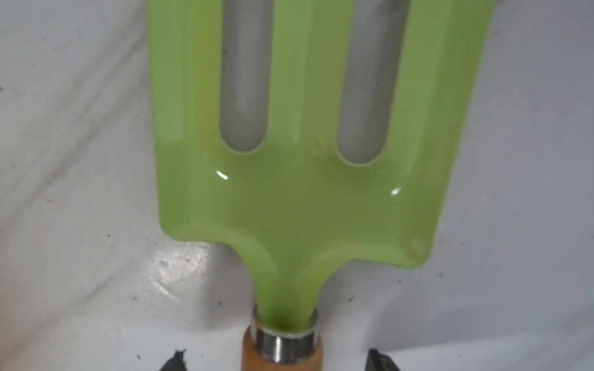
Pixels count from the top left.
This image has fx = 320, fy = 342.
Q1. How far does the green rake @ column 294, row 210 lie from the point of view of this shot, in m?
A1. I'd say 0.075 m.

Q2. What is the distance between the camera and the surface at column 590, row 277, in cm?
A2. 9.1 cm, roughly.

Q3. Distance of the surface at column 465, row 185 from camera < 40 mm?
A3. no

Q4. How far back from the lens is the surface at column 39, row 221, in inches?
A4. Close to 3.6 in.

